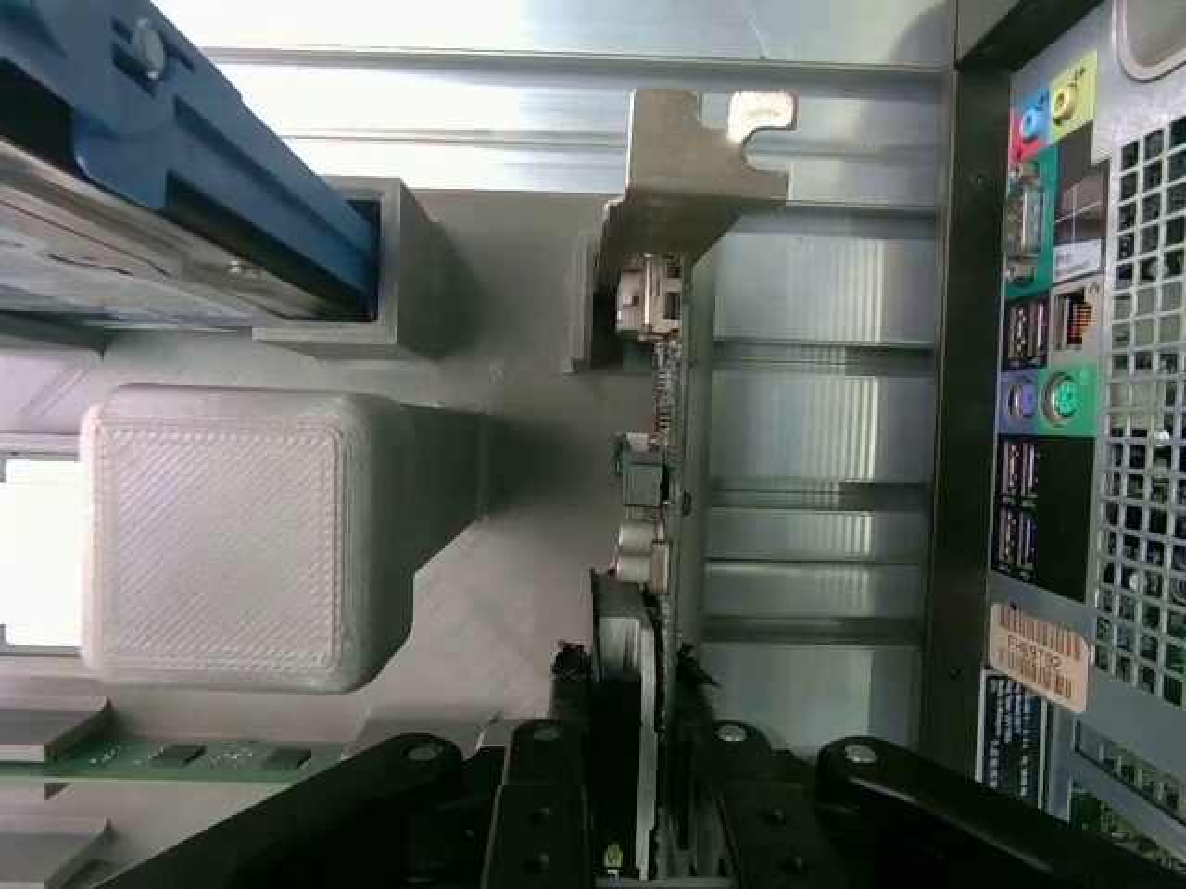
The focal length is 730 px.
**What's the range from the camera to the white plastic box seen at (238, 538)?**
Maybe 2.5 inches.

